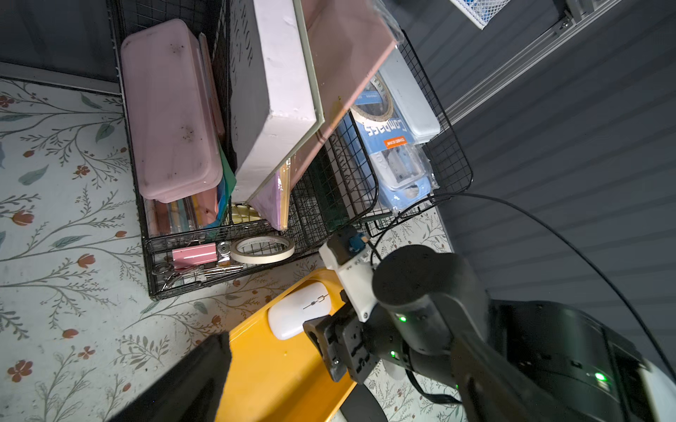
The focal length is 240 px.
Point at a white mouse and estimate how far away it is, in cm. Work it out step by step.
Location: (304, 305)
Edge pixels: (271, 329), (327, 291)
Size in pixels = √((327 − 271)² + (329 − 291)²) = 68 px
Real size ≈ 10.2 cm
Distance = focal length × real size ÷ size in pixels = 240 × 10.2 ÷ 68 = 36.0 cm
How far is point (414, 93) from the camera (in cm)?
37.7
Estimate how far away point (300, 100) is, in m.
0.186
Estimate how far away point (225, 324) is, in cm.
33.4
